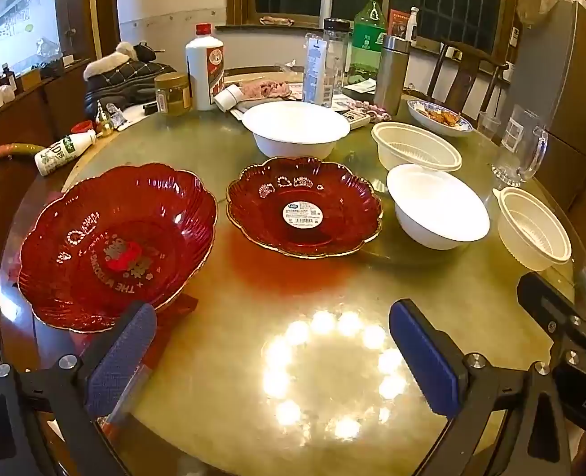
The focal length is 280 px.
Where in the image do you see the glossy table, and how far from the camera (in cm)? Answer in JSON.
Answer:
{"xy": [240, 397], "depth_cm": 19.8}

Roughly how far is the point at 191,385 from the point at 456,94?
5.343 feet

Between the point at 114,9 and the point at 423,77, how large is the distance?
6.463 ft

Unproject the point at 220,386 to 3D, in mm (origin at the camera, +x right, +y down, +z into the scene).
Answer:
(-58, 125, 203)

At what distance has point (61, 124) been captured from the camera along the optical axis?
92.2 cm

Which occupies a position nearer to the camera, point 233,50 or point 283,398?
point 283,398

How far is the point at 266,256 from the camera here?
0.30 metres

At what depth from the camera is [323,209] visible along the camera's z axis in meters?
0.31

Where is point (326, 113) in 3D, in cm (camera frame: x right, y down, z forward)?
(5.5, -19.6, 40.6)

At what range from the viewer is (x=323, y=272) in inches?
11.59

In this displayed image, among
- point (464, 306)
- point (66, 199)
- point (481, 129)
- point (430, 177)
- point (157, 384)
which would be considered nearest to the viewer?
point (157, 384)

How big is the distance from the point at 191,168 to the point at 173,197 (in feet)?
0.53

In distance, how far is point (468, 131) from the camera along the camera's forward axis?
20.22 inches

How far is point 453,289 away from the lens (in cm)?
28.9

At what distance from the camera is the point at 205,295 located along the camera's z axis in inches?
10.25

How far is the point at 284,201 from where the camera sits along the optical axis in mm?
314

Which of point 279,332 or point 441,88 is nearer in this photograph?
point 279,332

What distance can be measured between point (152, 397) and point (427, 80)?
1.91 m
